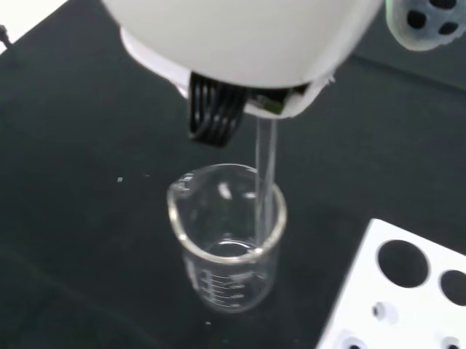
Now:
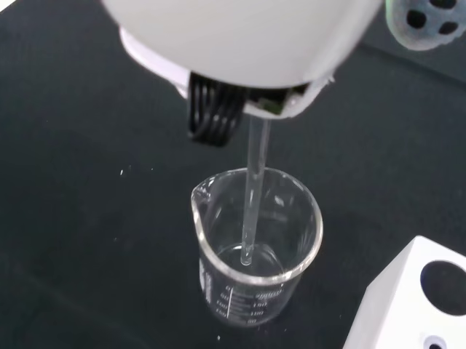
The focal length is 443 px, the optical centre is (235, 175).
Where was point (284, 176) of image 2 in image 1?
[252, 170]
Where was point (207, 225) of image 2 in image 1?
[186, 218]
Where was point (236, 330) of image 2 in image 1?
[223, 315]
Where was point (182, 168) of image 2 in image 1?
[174, 173]
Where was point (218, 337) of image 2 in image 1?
[208, 323]
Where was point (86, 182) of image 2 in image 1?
[88, 190]
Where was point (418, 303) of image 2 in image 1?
[372, 276]
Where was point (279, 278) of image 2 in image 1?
[247, 258]
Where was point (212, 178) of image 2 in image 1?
[190, 173]
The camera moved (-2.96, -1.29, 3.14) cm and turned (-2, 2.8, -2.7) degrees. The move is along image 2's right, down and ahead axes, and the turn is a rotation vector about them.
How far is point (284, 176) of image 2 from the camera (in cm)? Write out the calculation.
Same point in image 1: (252, 170)
Lens distortion: small
Corrected for the turn = (252, 170) rotated by (2, -2.8, 2.7) degrees = (231, 155)
Shift in x = 231 - 284 = -53 px
Pixels from centre = 231 - 235 = -4 px
Depth = (focal length × move right - pixels from centre × move ahead) / shift = (443 × (-2.96) - (-4) × 3.14) / (-53) = (-1311.28 - (-12.56)) / (-53) = -1298.72 / (-53) = 24.5 cm
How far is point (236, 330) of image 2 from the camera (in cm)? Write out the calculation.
Same point in image 1: (223, 315)
Lens distortion: small
Corrected for the turn = (223, 315) rotated by (2, -2.8, 2.7) degrees = (195, 297)
Shift in x = 195 - 236 = -41 px
Pixels from centre = 195 - 235 = -40 px
Depth = (focal length × move right - pixels from centre × move ahead) / shift = (443 × (-2.96) - (-40) × 3.14) / (-41) = (-1311.28 - (-125.6)) / (-41) = -1185.68 / (-41) = 28.9 cm
